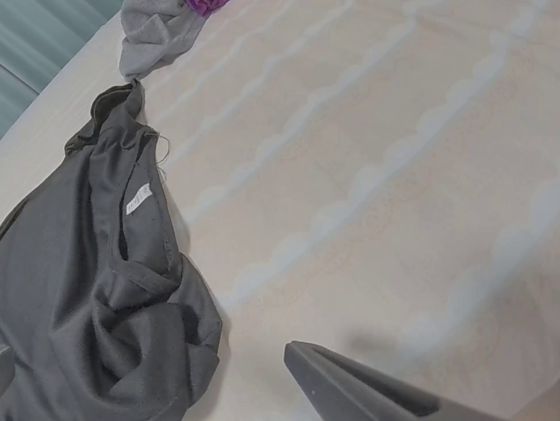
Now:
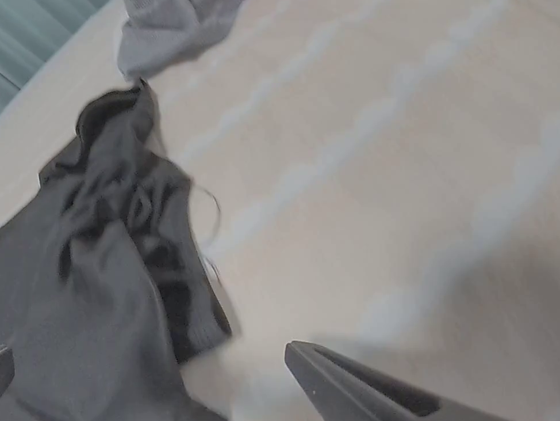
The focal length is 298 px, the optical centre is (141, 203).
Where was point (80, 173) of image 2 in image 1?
[93, 143]
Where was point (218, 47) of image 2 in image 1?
[184, 55]
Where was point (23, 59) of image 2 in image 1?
[40, 65]
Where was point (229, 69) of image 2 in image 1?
[186, 69]
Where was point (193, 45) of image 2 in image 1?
[167, 55]
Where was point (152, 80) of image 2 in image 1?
[141, 79]
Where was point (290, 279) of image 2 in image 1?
[197, 168]
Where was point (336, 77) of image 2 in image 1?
[238, 68]
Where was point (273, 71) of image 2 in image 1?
[209, 69]
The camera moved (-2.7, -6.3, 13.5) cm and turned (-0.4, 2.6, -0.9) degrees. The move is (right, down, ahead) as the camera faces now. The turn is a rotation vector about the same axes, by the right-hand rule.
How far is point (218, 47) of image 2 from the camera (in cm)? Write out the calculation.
Match in image 1: (184, 55)
Lens distortion: too large to triangulate
Depth by eye ≈ 25.5 cm
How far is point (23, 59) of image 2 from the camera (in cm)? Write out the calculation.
Match in image 1: (40, 65)
Lens distortion: too large to triangulate
Depth by eye ≈ 139.0 cm
